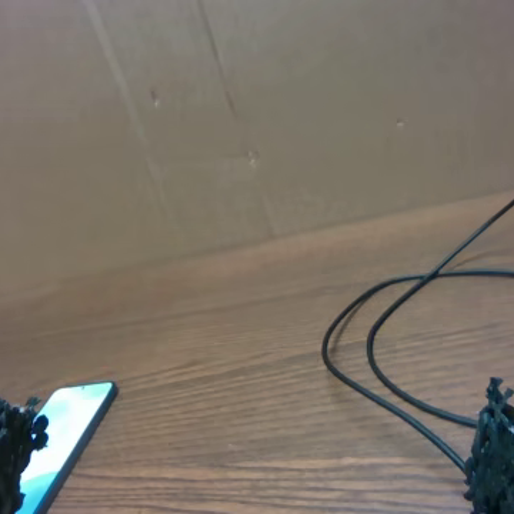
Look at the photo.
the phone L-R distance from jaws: left 17 cm
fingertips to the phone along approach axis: 26 cm
